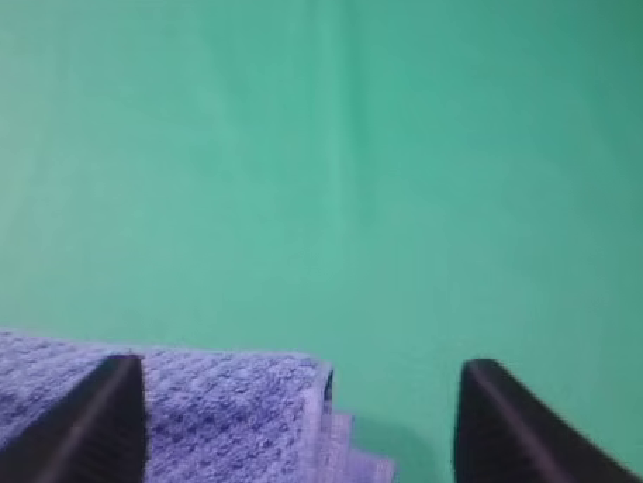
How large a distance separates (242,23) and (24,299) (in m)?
0.190

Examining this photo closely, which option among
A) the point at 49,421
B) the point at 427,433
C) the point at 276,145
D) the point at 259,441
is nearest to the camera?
the point at 49,421

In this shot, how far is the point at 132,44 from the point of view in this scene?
1.262 feet

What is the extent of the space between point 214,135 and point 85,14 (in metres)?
0.122

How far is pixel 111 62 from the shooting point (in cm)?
37.9

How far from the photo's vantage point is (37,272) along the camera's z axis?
320mm

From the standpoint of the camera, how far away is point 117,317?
1.009ft

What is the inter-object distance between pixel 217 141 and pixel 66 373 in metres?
0.142

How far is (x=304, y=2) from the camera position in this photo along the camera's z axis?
15.48 inches

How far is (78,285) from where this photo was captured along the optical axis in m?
0.316

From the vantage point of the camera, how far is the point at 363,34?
1.247 feet

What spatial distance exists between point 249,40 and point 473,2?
0.417 feet

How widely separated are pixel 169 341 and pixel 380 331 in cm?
9.1

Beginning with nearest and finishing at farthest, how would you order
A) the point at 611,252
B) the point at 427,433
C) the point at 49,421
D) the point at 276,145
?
1. the point at 49,421
2. the point at 427,433
3. the point at 611,252
4. the point at 276,145

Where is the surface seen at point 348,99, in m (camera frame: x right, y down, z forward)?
(0.014, -0.074, 0.360)

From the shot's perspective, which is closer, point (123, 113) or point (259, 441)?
point (259, 441)

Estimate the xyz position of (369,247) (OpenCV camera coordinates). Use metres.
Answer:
(0.022, 0.003, 0.321)

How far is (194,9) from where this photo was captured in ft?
1.296

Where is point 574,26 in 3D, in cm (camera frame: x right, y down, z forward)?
(13.6, -11.6, 37.6)

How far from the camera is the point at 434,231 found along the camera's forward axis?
323 millimetres

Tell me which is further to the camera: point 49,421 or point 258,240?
point 258,240

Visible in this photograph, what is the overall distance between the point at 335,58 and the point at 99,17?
0.142 metres

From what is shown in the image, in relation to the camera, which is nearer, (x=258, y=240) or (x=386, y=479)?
(x=386, y=479)
